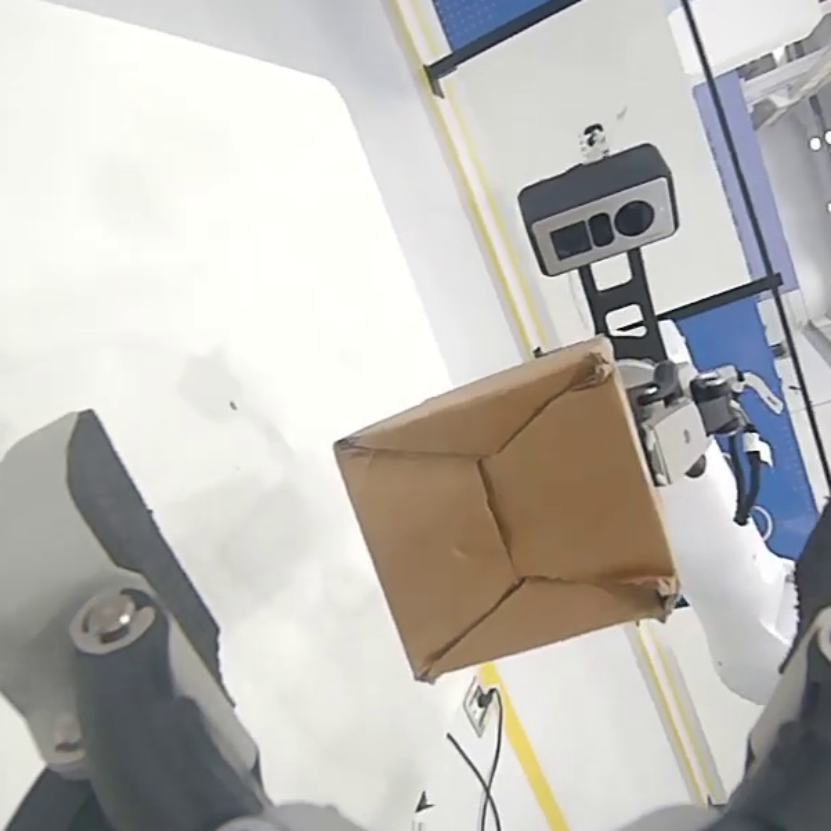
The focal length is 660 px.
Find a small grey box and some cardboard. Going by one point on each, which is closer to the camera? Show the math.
Small grey box: at (591, 212), depth ≈ 28.9 cm
Cardboard: at (505, 506), depth ≈ 19.7 cm
Depths: 19.7 < 28.9
Closer to the camera: cardboard
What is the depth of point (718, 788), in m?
3.67
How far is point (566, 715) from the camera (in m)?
2.33
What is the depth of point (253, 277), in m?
0.49
